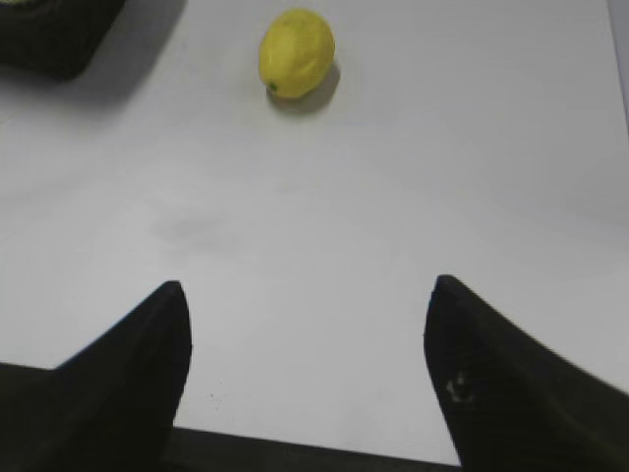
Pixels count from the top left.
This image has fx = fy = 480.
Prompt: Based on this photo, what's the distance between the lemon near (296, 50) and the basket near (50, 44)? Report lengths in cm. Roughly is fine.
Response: 19 cm

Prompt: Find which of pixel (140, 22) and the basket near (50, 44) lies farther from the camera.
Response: pixel (140, 22)

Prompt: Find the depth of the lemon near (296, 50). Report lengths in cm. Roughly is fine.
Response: 39 cm

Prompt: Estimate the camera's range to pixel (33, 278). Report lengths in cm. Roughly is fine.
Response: 36 cm

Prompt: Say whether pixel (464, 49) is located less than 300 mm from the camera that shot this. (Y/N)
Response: N

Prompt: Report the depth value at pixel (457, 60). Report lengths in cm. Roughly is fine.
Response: 47 cm

